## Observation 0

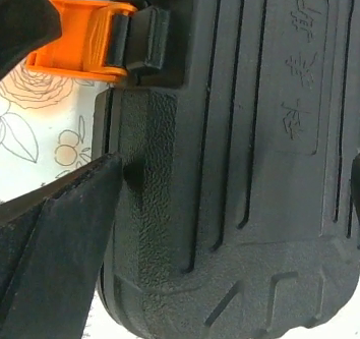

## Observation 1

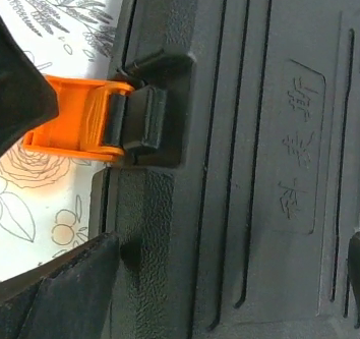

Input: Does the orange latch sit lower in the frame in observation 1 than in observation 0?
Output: yes
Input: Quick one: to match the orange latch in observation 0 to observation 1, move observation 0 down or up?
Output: down
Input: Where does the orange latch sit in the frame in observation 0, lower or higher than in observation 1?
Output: higher
